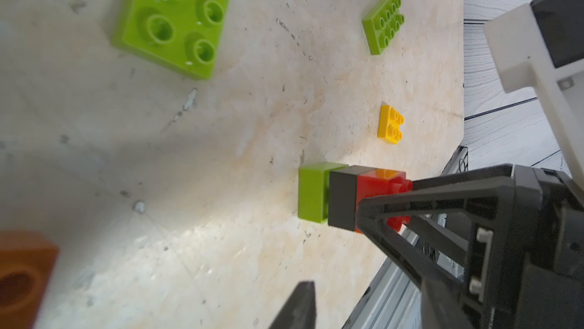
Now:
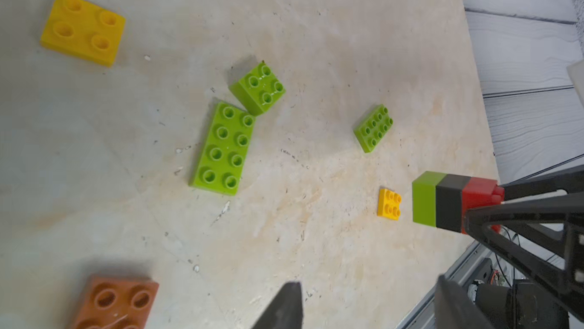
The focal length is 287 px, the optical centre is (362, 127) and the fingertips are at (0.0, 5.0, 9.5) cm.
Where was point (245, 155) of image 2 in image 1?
[226, 9]
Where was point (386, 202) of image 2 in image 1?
[390, 122]
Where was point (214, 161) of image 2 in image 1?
out of view
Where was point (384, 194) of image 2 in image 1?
[388, 112]
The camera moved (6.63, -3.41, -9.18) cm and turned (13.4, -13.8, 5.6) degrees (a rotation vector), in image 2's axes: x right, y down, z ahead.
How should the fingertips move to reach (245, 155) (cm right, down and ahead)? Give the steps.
In image 1: (226, 9)
Lens distortion: small, but non-square pixels can throw off triangulation
Depth by eye ≈ 23.6 cm
Right of the camera = (x - centre x) × depth / focal length = (245 - 362) × 23.6 / 287 = -9.6 cm
Down from the camera = (y - centre y) × depth / focal length = (155 - 127) × 23.6 / 287 = 2.3 cm
From the fingertips = (right, down, depth) - fingertips = (-9.6, 2.3, 23.6) - (0.0, 5.0, 9.5) = (-9.6, -2.7, 14.1) cm
Between the fingers? no
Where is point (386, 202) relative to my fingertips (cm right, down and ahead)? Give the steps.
In image 1: (390, 122)
Lens distortion: small
Without the rotation = (390, 122) rotated by (-13.4, 13.8, -5.6) degrees = (467, 185)
Disparity in x = 467 - 386 = 81 px
Pixels from centre = 467 - 362 = 105 px
Depth = (focal length × move right - pixels from centre × move ahead) / disparity = (287 × 6.63 - 105 × (-9.18)) / 81 = (1902.81 - (-963.9)) / 81 = 2866.71 / 81 = 35.4 cm
Right of the camera ≈ 2.9 cm
Down from the camera ≈ 8.7 cm
From the fingertips = (right, down, depth) - fingertips = (2.9, 8.7, 35.4) - (0.0, 5.0, 9.5) = (2.9, 3.7, 25.9) cm
Between the fingers? no
